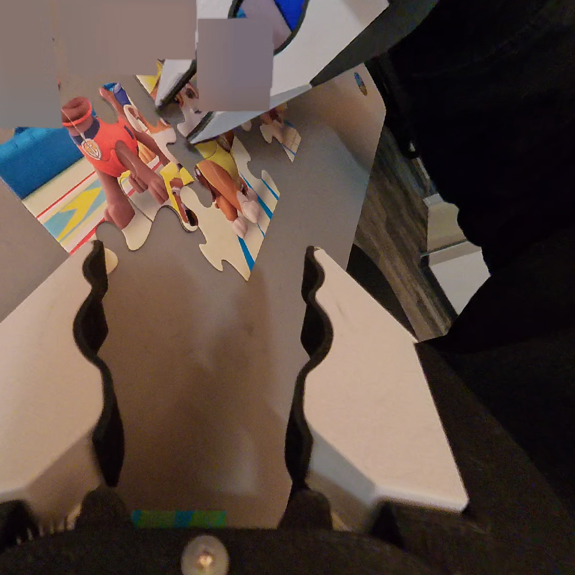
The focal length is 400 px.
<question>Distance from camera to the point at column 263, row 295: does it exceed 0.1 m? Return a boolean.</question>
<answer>true</answer>
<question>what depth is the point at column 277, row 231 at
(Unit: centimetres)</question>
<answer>That's 26.4 cm.</answer>
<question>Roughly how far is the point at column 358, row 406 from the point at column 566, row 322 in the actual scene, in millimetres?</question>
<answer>They're about 220 mm apart.</answer>
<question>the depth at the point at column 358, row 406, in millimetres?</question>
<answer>I'd say 79 mm.</answer>
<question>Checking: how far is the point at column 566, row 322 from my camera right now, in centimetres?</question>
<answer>Roughly 25.3 cm from the viewpoint.</answer>
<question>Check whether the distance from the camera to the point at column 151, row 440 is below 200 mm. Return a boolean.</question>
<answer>true</answer>
